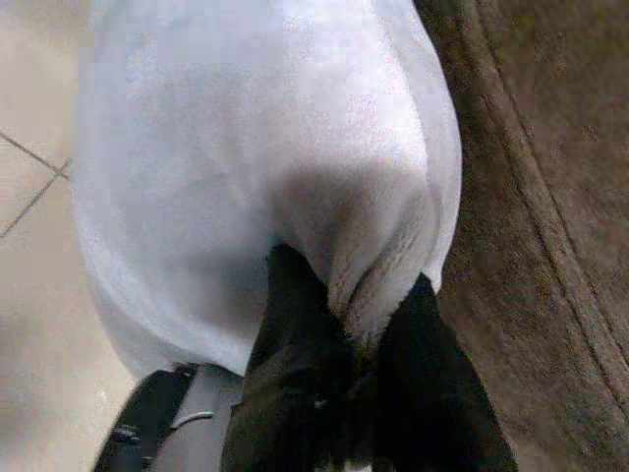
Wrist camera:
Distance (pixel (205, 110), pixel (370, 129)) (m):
0.041
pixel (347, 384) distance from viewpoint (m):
0.060
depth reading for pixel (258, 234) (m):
0.090
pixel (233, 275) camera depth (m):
0.101
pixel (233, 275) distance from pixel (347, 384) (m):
0.050
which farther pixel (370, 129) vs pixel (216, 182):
pixel (216, 182)
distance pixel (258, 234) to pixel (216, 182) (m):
0.016
